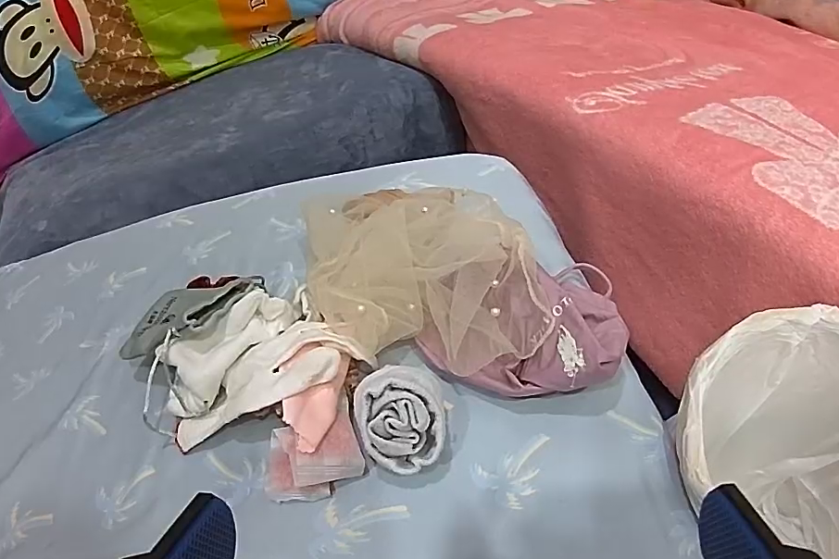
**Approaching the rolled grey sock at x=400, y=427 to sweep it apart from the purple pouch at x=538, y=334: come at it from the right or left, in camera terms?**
Right.

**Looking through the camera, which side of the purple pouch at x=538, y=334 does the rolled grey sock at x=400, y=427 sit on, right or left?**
Left.

